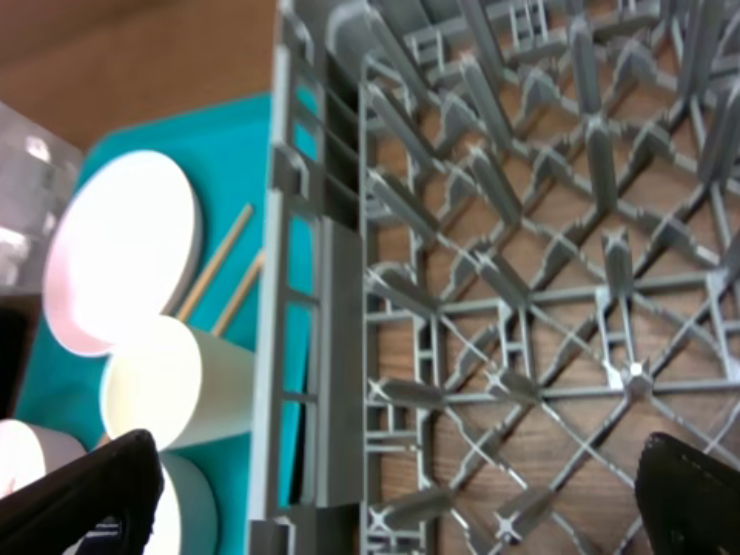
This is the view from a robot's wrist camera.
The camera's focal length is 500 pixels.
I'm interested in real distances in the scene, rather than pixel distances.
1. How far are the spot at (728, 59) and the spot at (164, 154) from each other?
~18.0 inches
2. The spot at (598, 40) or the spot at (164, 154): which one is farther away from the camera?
The spot at (164, 154)
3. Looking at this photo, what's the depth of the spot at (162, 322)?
~11.8 inches
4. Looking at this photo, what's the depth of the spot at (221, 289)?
~15.9 inches
